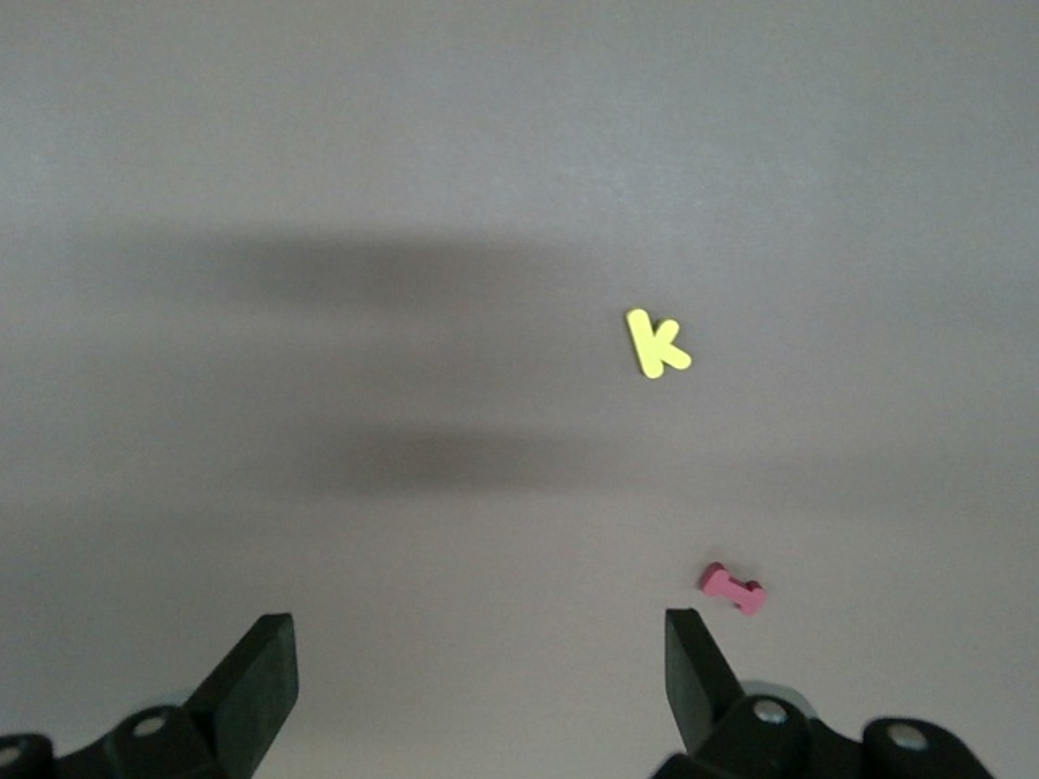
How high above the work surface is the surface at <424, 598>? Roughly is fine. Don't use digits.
Zero millimetres.
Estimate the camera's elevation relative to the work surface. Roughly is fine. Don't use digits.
Two hundred eighty-nine millimetres.
